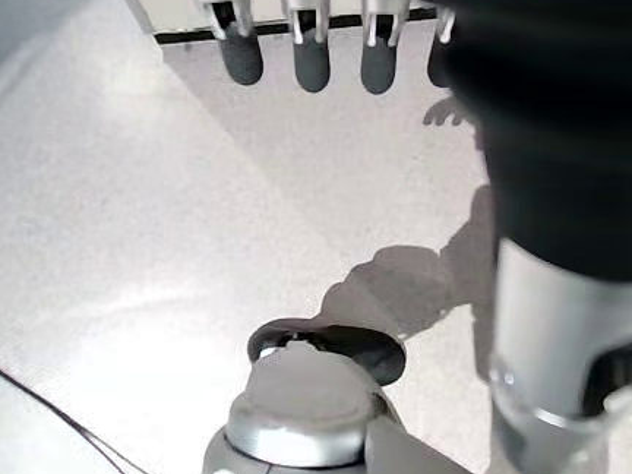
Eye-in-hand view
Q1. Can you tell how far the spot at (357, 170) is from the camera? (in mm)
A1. 599 millimetres.

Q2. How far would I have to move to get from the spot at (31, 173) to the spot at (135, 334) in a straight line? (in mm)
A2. 248 millimetres.

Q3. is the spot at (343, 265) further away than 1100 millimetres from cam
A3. No.

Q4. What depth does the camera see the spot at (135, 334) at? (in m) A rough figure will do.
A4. 0.55 metres.

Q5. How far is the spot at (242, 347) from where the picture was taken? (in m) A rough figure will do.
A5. 0.54 metres.

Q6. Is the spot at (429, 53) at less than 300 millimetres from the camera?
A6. No.

